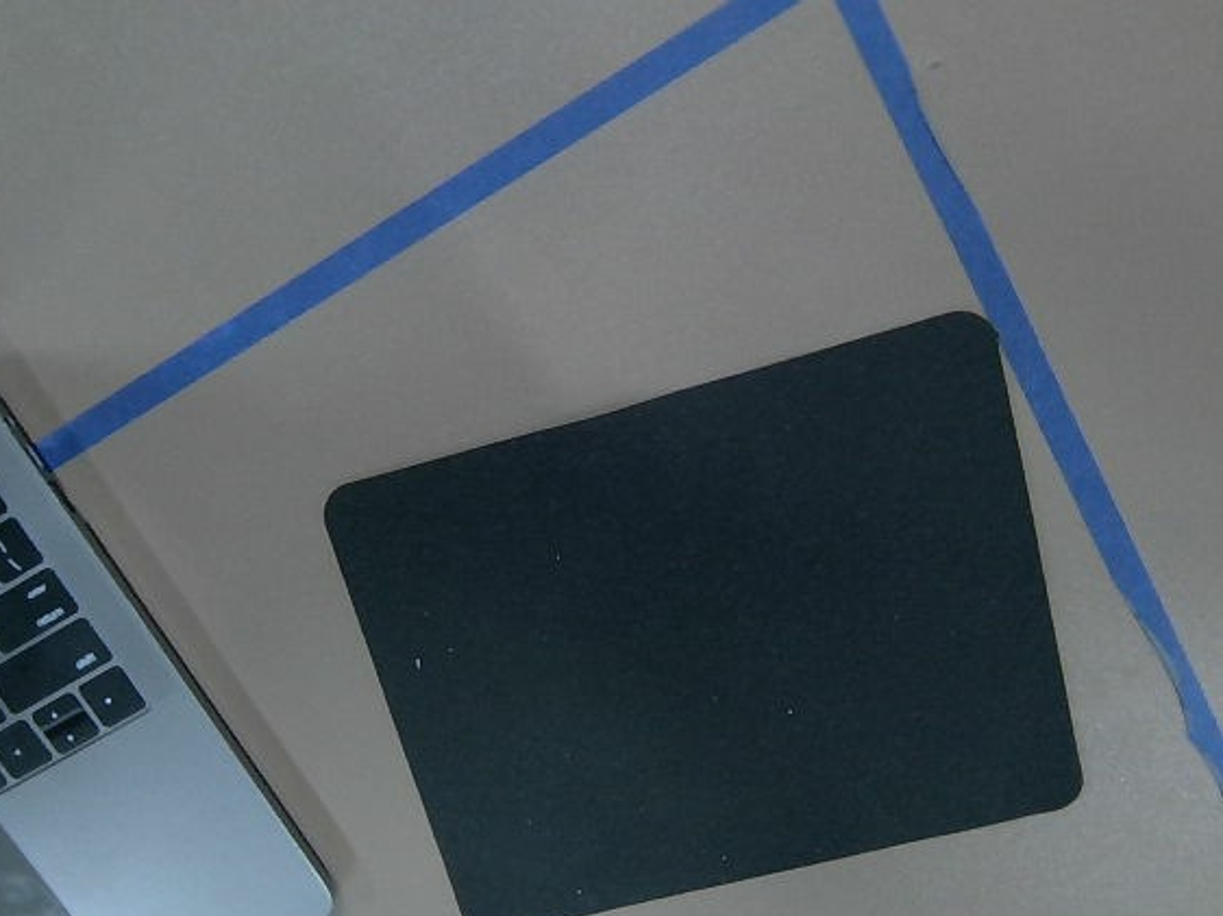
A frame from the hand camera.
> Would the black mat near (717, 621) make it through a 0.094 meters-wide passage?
Nope
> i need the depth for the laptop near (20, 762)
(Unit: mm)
~333 millimeters
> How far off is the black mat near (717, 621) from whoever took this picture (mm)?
~314 millimeters
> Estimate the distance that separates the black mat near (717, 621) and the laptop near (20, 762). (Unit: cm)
~23.4 centimeters
